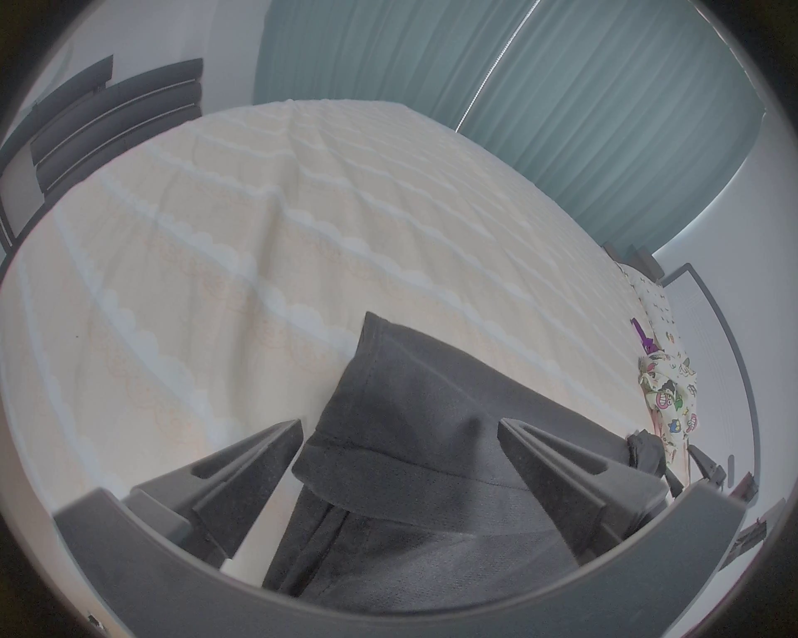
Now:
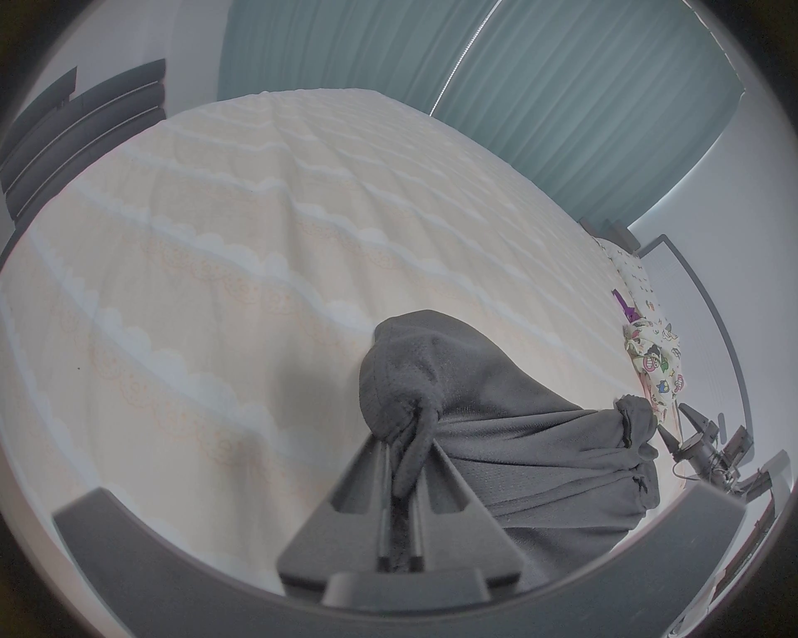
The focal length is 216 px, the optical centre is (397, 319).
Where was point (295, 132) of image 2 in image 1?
[306, 141]
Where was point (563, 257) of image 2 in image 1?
[578, 281]
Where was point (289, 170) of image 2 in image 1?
[288, 178]
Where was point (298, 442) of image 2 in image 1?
[235, 434]
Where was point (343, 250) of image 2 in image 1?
[322, 256]
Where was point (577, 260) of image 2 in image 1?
[595, 285]
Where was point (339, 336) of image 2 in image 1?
[297, 340]
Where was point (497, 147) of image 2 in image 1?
[522, 166]
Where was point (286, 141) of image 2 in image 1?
[294, 150]
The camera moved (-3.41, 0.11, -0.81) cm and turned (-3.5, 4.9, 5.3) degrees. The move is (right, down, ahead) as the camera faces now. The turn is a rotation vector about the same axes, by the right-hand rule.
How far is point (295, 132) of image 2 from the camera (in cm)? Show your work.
Same point in image 1: (306, 141)
Lens distortion: too large to triangulate
Depth ≈ 22.3 cm
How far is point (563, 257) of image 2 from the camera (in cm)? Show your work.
Same point in image 1: (578, 281)
Lens distortion: too large to triangulate
Depth ≈ 40.1 cm
